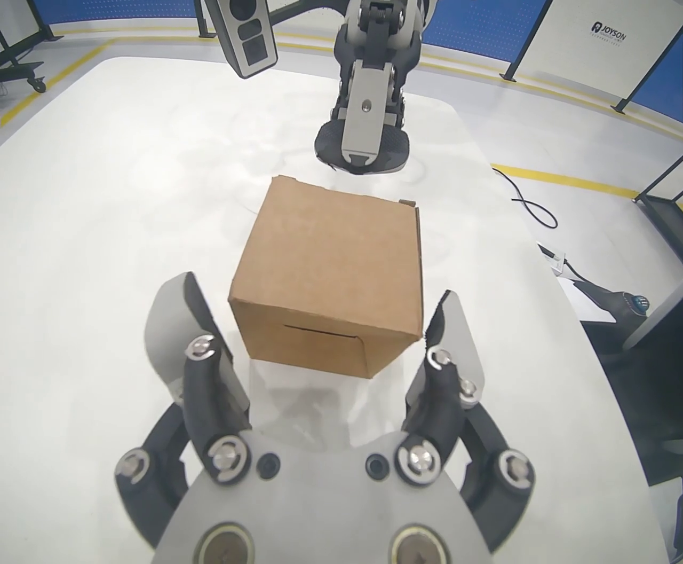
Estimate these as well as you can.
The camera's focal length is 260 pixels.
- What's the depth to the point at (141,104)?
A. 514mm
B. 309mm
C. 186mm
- B
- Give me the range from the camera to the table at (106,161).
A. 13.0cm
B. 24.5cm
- B
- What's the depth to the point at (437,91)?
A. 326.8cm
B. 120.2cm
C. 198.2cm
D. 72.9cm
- C
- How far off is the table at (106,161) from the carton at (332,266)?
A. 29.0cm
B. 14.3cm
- A
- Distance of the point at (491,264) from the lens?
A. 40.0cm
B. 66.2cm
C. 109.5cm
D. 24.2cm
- D
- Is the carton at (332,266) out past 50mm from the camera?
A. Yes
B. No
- A
